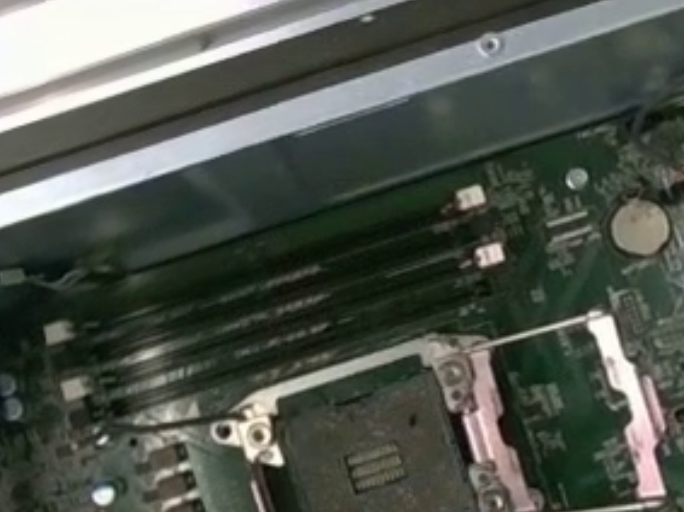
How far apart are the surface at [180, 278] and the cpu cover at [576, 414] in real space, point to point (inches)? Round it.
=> 6
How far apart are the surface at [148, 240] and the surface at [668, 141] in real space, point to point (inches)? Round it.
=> 7
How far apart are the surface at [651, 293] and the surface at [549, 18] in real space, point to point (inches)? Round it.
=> 7
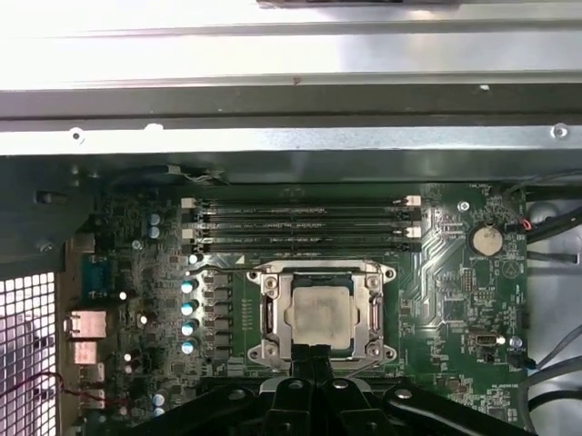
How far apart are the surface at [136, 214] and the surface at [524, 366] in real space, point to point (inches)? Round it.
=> 11
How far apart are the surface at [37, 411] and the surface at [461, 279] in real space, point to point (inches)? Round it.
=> 11
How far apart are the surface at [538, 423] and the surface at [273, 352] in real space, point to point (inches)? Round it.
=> 8
